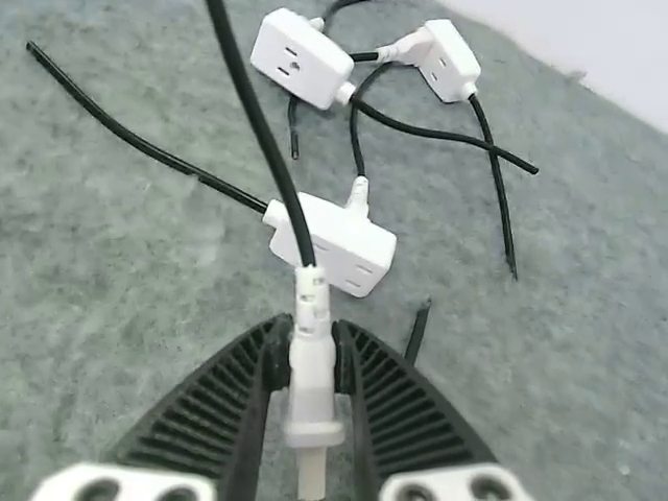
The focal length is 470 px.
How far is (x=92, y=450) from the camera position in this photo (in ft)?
0.491

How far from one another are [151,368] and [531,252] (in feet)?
0.708

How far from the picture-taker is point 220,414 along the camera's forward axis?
0.296 feet

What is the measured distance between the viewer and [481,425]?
21.0 centimetres

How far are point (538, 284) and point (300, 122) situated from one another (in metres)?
0.162

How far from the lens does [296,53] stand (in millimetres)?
242

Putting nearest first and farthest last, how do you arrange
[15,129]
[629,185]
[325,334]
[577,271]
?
[325,334], [15,129], [577,271], [629,185]

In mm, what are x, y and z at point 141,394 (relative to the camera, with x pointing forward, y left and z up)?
(163, 70, -49)

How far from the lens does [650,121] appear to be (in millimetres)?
430

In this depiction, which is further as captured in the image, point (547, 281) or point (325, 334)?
point (547, 281)

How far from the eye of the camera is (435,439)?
85mm

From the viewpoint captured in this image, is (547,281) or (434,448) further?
(547,281)

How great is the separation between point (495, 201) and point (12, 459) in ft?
0.856

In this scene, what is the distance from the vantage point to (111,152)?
204 millimetres

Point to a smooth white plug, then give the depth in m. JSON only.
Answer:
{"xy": [310, 388], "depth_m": 0.117}

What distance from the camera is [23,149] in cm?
19.0

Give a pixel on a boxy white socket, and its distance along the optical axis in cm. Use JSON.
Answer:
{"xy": [336, 248], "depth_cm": 19.2}

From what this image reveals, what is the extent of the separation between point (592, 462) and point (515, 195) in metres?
0.156

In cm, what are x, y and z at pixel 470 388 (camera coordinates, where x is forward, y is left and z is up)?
(21.6, -5.7, -6.3)
